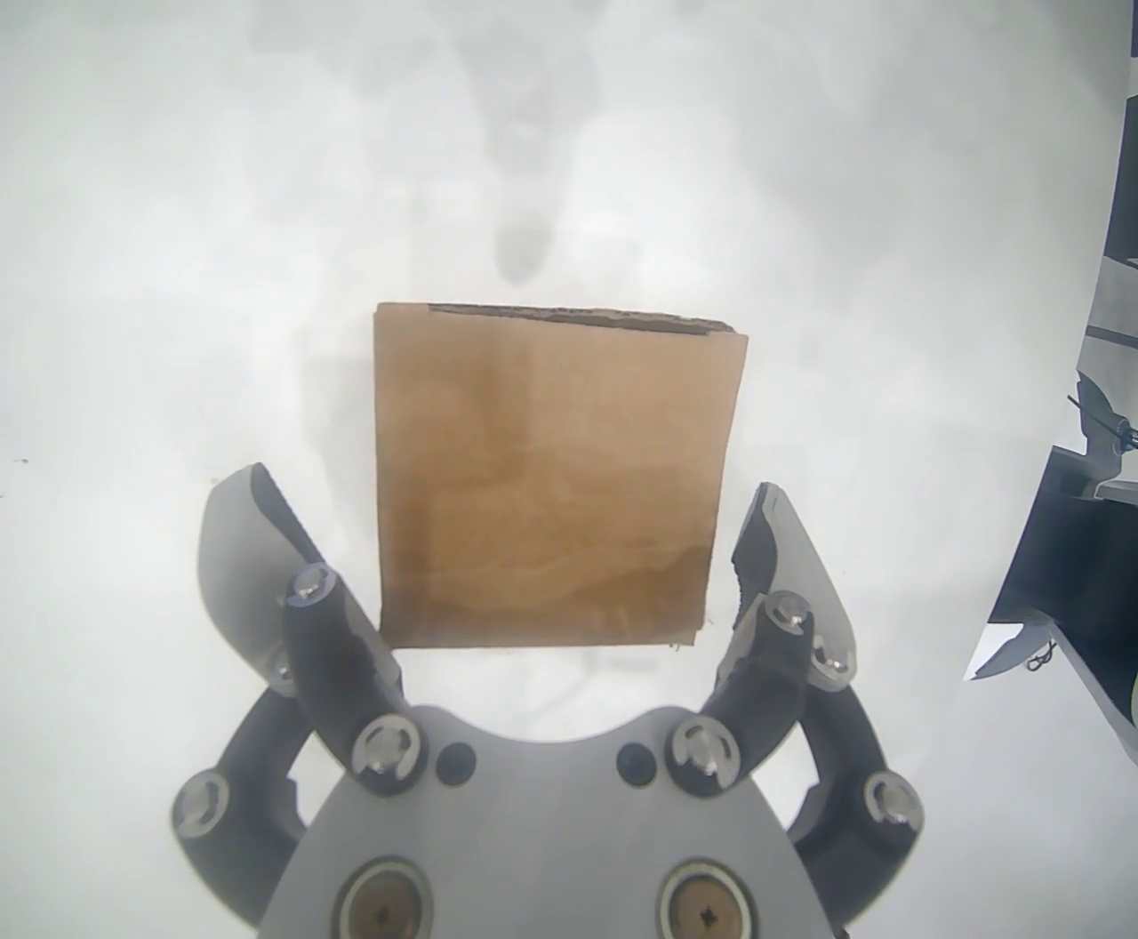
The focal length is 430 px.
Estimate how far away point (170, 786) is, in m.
0.189
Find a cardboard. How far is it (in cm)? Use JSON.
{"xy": [551, 454], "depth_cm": 9.4}
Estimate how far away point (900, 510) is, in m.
0.216
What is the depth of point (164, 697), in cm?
18.0
